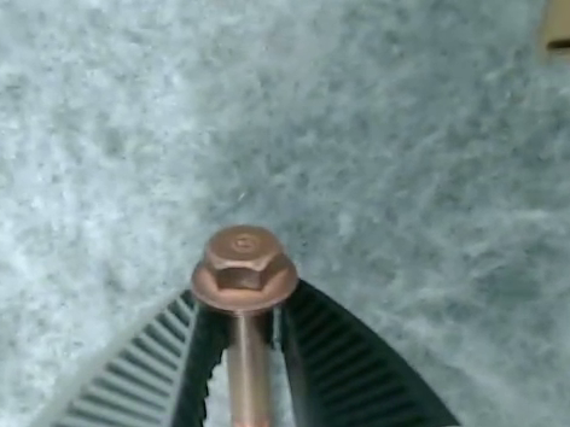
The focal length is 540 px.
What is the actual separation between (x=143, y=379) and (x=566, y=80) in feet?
0.361

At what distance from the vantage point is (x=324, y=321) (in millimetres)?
108

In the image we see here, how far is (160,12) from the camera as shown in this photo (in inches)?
4.85

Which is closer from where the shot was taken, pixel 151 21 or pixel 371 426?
pixel 371 426

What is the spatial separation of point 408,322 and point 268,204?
0.149ft

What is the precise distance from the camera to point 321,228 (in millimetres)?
130

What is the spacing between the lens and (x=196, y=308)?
110mm

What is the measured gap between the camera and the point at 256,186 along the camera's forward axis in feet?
0.423

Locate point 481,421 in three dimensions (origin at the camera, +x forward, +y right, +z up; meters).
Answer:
(0.138, 0.050, -0.053)

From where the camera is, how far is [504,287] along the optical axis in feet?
0.433

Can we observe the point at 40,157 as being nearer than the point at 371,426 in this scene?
No

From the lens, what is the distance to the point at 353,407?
0.286 ft

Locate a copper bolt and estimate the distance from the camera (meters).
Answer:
(248, 354), 0.116 meters

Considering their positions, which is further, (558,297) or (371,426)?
(558,297)

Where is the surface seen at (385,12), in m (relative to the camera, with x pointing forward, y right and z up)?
(0.122, 0.022, 0.045)

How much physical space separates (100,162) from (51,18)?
0.108 ft

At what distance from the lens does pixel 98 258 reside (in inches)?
5.19

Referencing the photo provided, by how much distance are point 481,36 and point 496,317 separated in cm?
6.6
